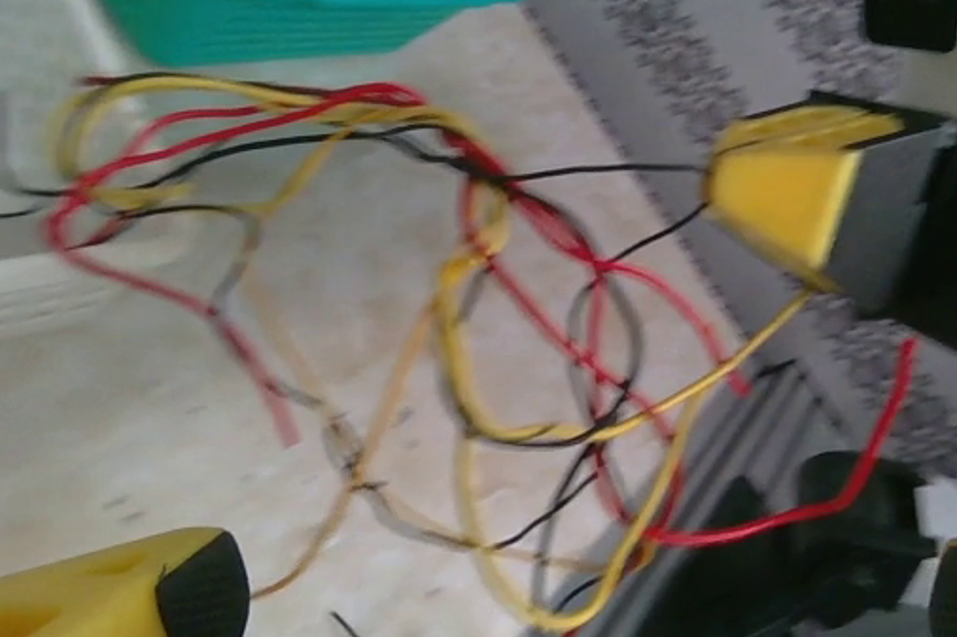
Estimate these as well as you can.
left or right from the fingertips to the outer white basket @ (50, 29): Left
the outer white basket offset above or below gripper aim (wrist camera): Up: 4 centimeters
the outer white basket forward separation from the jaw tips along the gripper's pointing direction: 24 centimeters
